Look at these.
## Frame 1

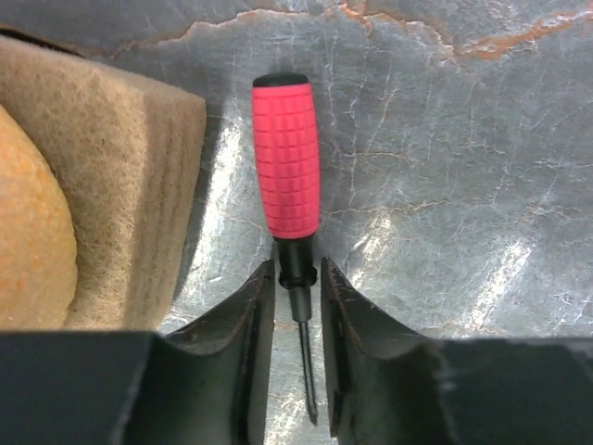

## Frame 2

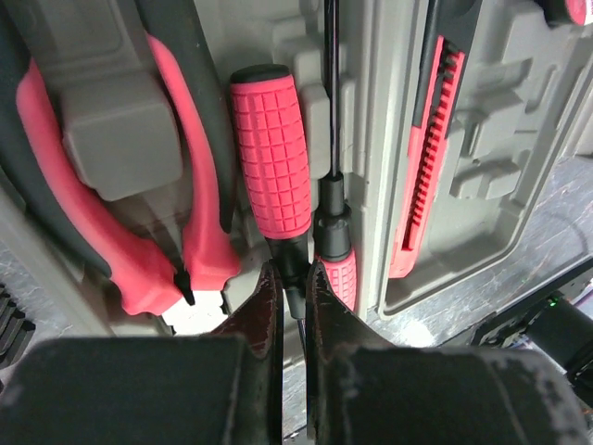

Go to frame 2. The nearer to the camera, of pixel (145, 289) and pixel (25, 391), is pixel (25, 391).
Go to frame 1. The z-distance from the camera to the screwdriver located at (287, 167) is 125 mm.
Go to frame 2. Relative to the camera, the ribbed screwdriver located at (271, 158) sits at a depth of 113 mm.
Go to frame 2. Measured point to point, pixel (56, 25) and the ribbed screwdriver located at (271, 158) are 65 mm apart.
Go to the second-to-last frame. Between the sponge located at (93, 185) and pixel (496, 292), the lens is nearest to the sponge located at (93, 185).
